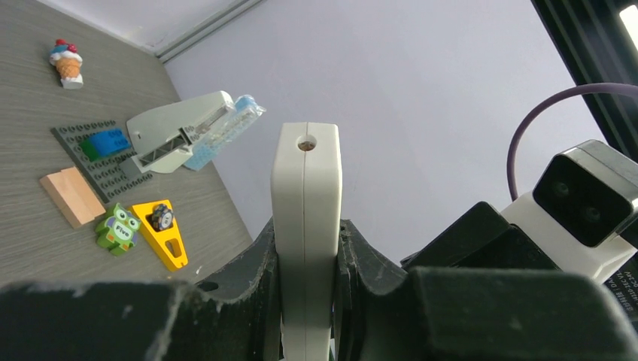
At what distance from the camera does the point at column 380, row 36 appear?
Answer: 0.865 m.
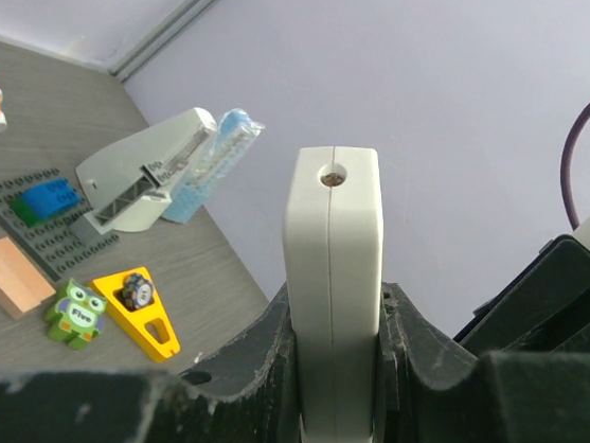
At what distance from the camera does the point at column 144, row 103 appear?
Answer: 1.012 m.
